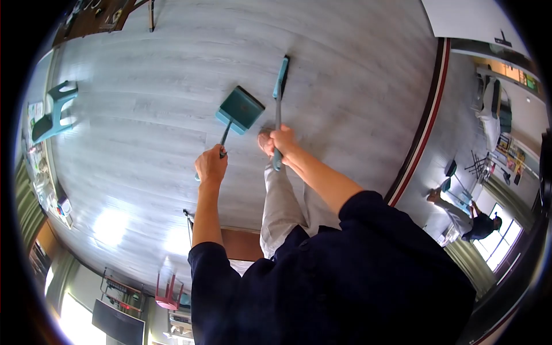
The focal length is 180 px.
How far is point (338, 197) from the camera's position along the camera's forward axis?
361 millimetres

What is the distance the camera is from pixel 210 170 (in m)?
0.41

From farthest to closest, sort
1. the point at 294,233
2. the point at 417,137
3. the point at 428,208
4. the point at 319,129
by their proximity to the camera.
the point at 428,208, the point at 417,137, the point at 319,129, the point at 294,233

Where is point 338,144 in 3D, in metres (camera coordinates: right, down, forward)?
(0.400, -0.203, 1.281)

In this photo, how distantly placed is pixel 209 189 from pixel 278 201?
13.28 inches

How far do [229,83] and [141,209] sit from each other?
1.33 metres

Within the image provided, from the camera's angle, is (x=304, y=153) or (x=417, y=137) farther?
(x=417, y=137)

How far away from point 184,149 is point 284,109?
728mm

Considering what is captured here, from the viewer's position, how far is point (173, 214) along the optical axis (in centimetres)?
127.8

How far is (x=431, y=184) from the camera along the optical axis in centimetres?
174.0

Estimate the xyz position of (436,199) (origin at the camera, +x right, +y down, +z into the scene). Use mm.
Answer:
(2191, 411, 1842)

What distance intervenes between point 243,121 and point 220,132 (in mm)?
166

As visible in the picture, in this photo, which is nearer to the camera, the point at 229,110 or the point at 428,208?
the point at 229,110

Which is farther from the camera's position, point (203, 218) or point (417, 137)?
point (417, 137)

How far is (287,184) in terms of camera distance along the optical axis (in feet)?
2.56

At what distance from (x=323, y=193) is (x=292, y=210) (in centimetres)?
30.1

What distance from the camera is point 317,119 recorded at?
1166mm

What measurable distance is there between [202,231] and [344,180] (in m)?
0.33

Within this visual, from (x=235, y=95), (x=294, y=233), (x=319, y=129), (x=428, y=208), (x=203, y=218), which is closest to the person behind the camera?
(x=203, y=218)

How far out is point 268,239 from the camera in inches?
22.45

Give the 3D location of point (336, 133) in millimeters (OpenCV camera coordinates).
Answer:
(374, -280, 1241)

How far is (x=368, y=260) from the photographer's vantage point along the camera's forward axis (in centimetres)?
20.6

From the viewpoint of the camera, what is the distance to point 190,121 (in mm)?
1006
